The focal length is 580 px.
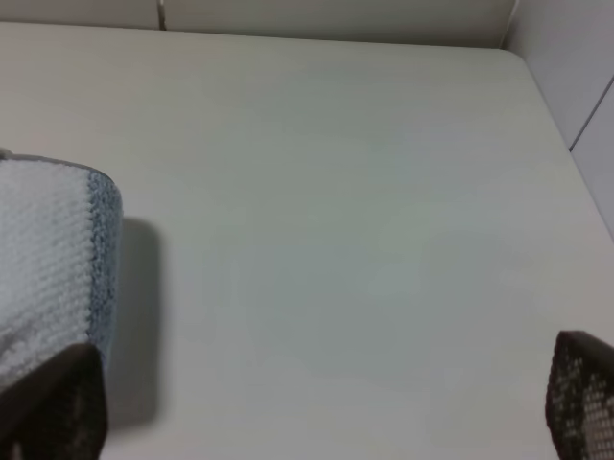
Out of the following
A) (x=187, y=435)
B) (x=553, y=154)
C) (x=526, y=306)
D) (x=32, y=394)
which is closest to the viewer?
(x=32, y=394)

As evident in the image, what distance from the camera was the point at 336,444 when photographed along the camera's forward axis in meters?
0.373

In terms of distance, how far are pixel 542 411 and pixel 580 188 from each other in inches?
9.84

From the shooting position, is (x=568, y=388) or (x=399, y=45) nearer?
(x=568, y=388)

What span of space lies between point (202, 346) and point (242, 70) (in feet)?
1.094

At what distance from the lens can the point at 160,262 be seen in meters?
0.451

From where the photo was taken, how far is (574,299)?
0.470m

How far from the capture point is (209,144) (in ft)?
1.787

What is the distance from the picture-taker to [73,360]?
0.100m

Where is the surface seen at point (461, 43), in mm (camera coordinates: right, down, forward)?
(194, -240, 751)

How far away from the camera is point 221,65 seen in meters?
0.627

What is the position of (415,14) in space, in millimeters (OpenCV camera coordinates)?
(128, -263, 713)

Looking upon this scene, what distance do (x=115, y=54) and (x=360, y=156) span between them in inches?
11.24

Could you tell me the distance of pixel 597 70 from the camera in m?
0.562

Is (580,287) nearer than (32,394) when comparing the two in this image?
No

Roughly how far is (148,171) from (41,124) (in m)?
0.114

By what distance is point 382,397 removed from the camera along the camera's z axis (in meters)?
0.397

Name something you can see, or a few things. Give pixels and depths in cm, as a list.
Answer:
- towel (48, 249): 38.2 cm
- side wall (576, 86): 59.7 cm
